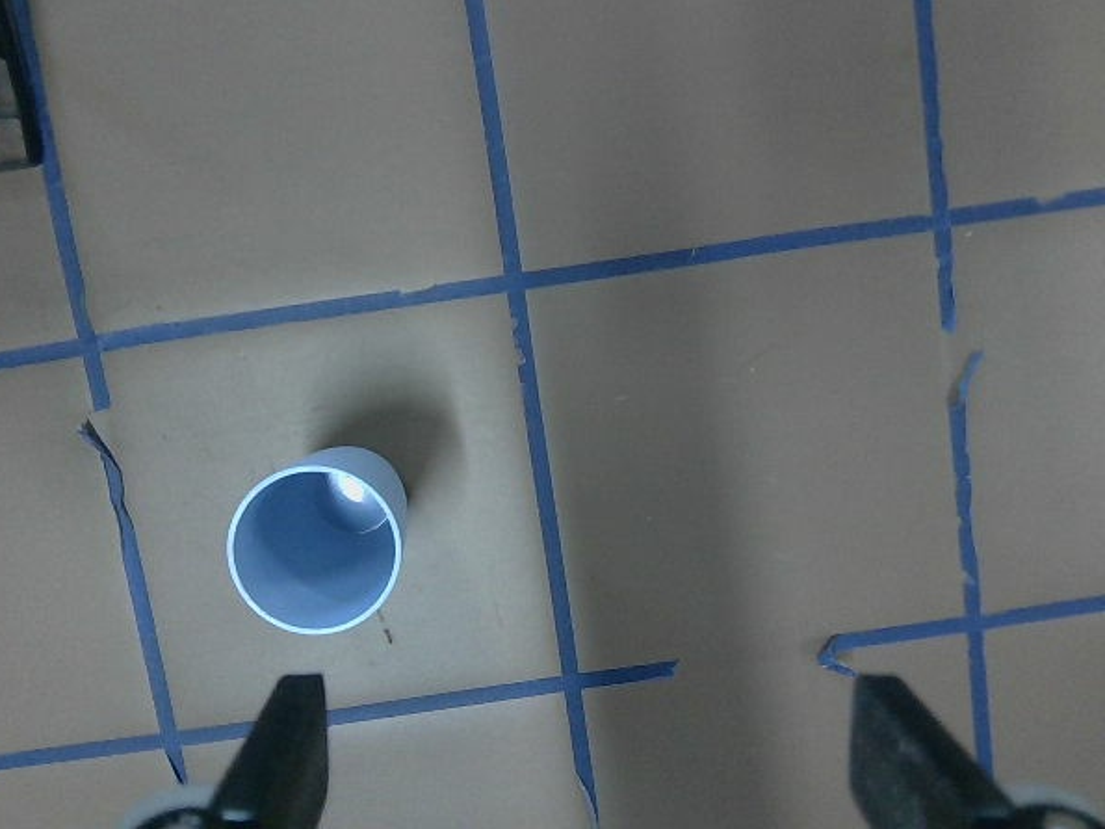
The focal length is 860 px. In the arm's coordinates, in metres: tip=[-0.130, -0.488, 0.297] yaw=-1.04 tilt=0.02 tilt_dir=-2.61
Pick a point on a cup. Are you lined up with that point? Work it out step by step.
Cup: pixel (314, 541)
Going straight down, the gripper lands at: (541, 412)
Gap right in the image ~ -0.129 m
Gap up in the image ~ -0.068 m
Image right, in the arm's axes = (cos(yaw), sin(yaw)) = (cos(-1.04), sin(-1.04)) = (0.506, -0.862)
Image up, in the arm's axes = (-sin(yaw), cos(yaw)) = (0.862, 0.506)
Move = gap right * image right + gap up * image up = -0.129 * (0.506, -0.862) + (-0.068) * (0.862, 0.506) = (-0.124, 0.077) m
Goal = tip + move = (-0.130, -0.488) + (-0.124, 0.077) = (-0.254, -0.411) m
Distance to move = sqrt((-0.124)**2 + 0.077**2) = 0.146 m
Lined up (within 0.02 m)? 0.146 >= 0.02, so no
